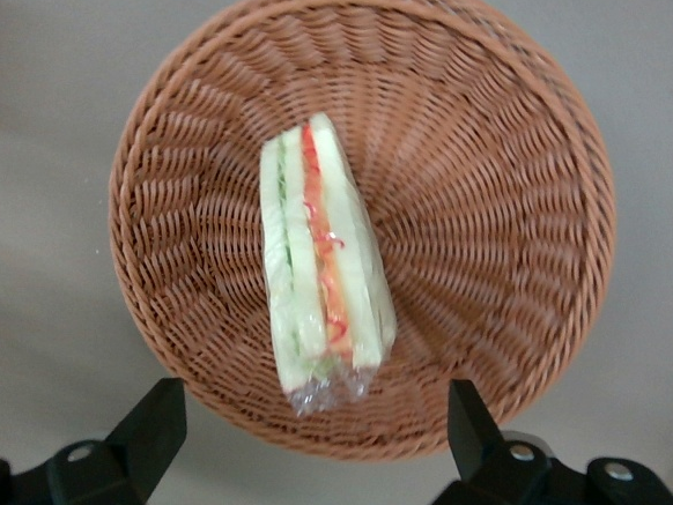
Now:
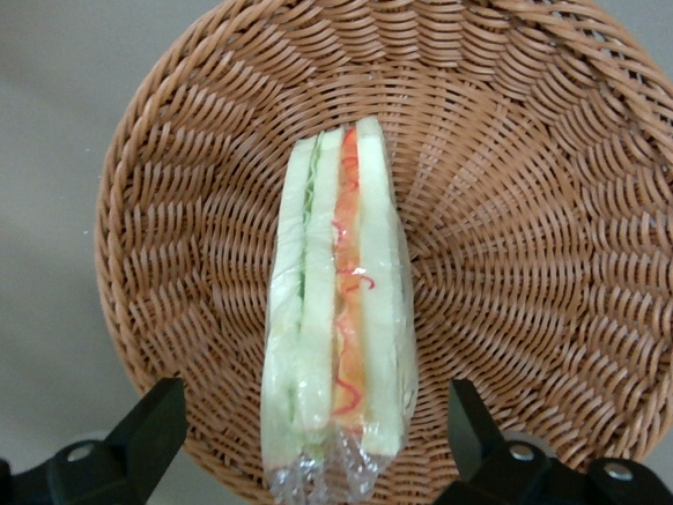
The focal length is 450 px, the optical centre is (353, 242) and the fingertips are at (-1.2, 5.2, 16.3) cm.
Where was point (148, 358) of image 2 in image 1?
[174, 344]
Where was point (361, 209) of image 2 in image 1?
[324, 189]
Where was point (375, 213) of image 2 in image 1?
[336, 189]
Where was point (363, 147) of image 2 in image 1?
[318, 139]
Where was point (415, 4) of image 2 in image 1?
[339, 18]
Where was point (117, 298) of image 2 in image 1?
[139, 298]
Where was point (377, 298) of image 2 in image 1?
[348, 254]
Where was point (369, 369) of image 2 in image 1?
[349, 306]
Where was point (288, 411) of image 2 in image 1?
[295, 348]
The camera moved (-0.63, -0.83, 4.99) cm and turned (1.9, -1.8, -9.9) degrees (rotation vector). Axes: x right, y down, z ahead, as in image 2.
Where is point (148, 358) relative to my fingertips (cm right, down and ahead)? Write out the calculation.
Match in image 1: (174, 344)
Lens distortion: small
With the camera's turn undone = (174, 344) rotated by (-1.9, 1.8, 9.9) degrees = (173, 327)
Shift in y = 327 − 358 = -31 px
Pixels from centre = 327 − 242 = 85 px
Depth = (focal length × move down − pixels from centre × move ahead) ÷ shift = (450 × (-0.83) − 85 × 4.99) ÷ (-31) = (-373.5 − 424.15) ÷ (-31) = -797.65 ÷ (-31) = 25.7 cm
Right of the camera = (x − centre x) × depth ÷ focal length = (148 − 353) × 25.7 ÷ 450 = -11.7 cm
Down from the camera = (y − centre y) × depth ÷ focal length = (358 − 242) × 25.7 ÷ 450 = 6.6 cm
Offset = (right, down, depth) − fingertips = (-11.7, 6.6, 25.7) − (-1.2, 5.2, 16.3) = (-10.5, 1.4, 9.4) cm
Between the fingers? no
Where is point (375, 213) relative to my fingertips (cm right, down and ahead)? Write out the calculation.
Match in image 1: (336, 189)
Lens distortion: small
With the camera's turn undone = (336, 189) rotated by (-1.9, 1.8, 9.9) degrees = (358, 203)
Shift in x = 358 − 375 = -17 px
Pixels from centre = 358 − 353 = 5 px
Depth = (focal length × move right − pixels from centre × move ahead) ÷ shift = (450 × (-0.63) − 5 × 4.99) ÷ (-17) = (-283.5 − 24.95) ÷ (-17) = -308.45 ÷ (-17) = 18.1 cm
Right of the camera = (x − centre x) × depth ÷ focal length = (375 − 353) × 18.1 ÷ 450 = 0.9 cm
Down from the camera = (y − centre y) × depth ÷ focal length = (213 − 242) × 18.1 ÷ 450 = -1.2 cm
Offset = (right, down, depth) − fingertips = (0.9, -1.2, 18.1) − (-1.2, 5.2, 16.3) = (2.1, -6.4, 1.8) cm
Between the fingers? no
